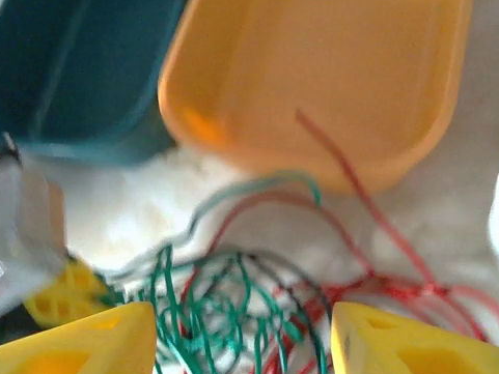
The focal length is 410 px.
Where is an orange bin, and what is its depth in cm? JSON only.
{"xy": [330, 17], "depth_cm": 30.7}
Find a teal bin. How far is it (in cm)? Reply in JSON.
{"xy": [62, 76], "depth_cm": 36.1}
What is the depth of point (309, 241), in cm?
25.4
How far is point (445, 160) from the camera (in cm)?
25.0
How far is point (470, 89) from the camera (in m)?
0.262
